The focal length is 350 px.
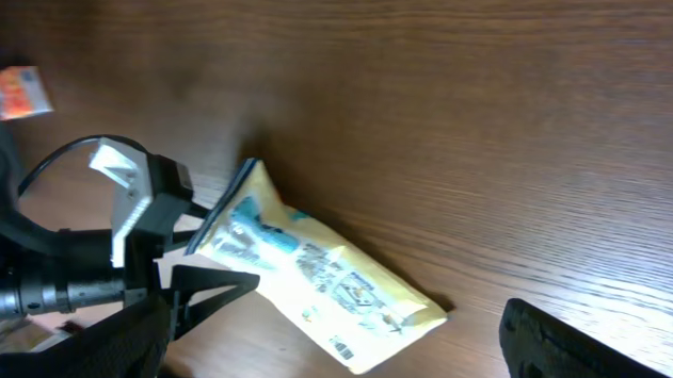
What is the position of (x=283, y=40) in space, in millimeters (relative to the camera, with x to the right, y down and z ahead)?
(-41, -115, 267)

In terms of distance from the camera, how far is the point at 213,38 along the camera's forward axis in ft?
0.96

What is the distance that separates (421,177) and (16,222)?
26.1 cm

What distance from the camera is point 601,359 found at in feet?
0.20

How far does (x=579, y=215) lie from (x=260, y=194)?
0.762ft

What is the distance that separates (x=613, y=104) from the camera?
0.20m

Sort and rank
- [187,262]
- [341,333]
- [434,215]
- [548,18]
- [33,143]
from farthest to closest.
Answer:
[33,143] > [187,262] > [341,333] > [434,215] > [548,18]

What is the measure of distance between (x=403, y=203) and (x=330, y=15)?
0.15m

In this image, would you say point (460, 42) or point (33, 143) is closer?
point (460, 42)

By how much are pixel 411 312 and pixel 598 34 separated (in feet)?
0.75

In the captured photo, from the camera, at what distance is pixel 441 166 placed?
0.25 m

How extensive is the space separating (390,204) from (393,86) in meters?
0.09

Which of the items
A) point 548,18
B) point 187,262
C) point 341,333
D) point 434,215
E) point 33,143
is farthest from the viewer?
point 33,143

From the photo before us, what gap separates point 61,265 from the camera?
232 mm

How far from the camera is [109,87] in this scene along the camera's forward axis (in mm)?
369

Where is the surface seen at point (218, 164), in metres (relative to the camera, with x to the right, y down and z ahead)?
(-0.117, -0.024, 0.341)

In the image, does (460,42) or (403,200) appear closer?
(460,42)

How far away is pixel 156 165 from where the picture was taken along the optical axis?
0.771 ft

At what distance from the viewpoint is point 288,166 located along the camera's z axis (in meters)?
0.31

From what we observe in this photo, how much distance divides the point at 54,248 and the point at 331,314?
0.21m

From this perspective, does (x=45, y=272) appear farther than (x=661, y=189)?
Yes

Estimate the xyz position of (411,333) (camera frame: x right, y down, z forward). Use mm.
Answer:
(63, 121, 289)

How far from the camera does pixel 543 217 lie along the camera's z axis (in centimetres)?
23.3
